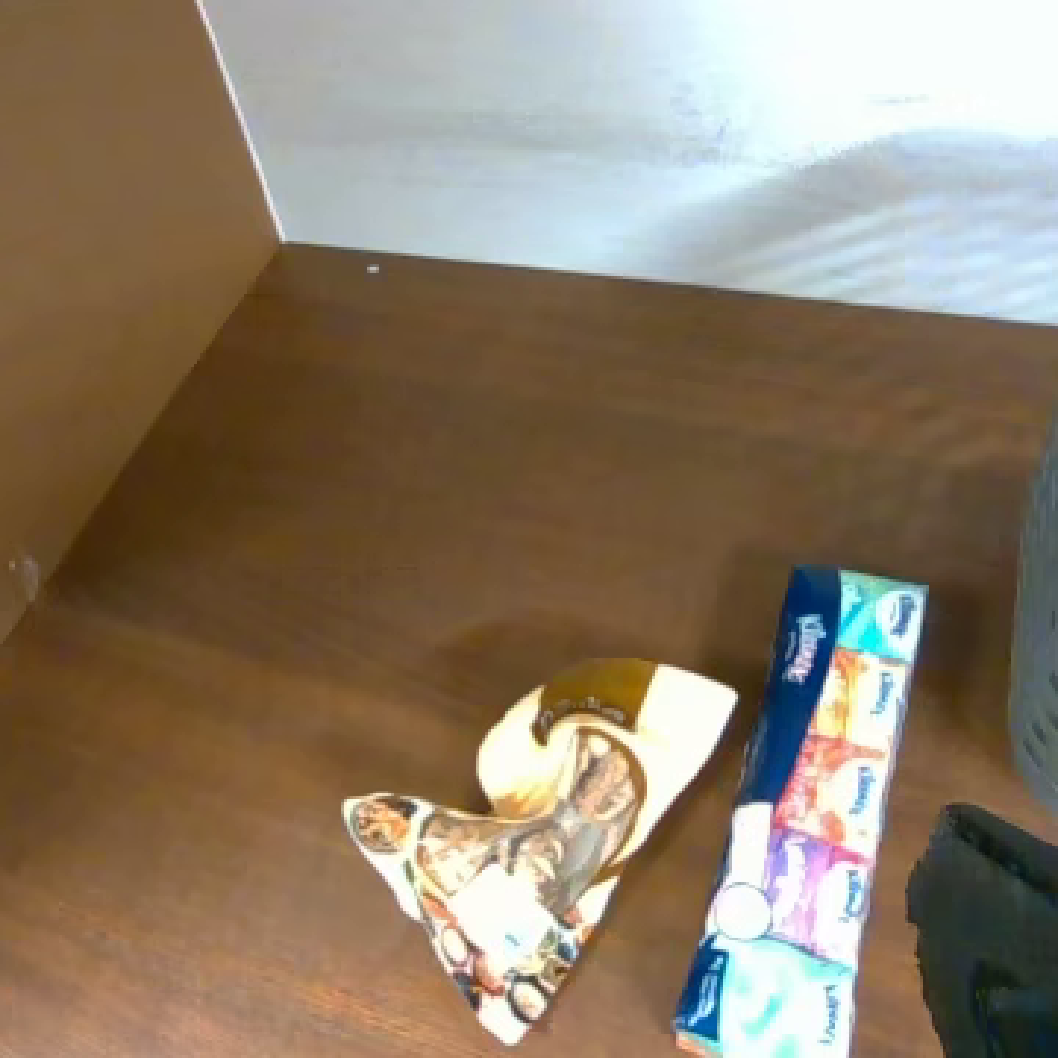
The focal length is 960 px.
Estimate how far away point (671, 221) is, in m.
0.749
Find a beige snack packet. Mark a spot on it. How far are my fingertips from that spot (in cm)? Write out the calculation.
Where the fingertips would meet: at (428, 869), depth ~ 9.5 cm
Beige snack packet: at (595, 750), depth ~ 51.8 cm
Ahead = object depth - fingertip depth = 51.8 - 9.5 = 42.3 cm
Right of the fingertips ~ 8.6 cm
Down from the fingertips ~ 8.5 cm
Distance = sqrt(ahead**2 + right**2 + down**2) = sqrt(42.3**2 + 8.6**2 + 8.5**2) = 44.0 cm
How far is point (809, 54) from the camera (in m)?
0.610
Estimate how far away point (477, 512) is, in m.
0.688
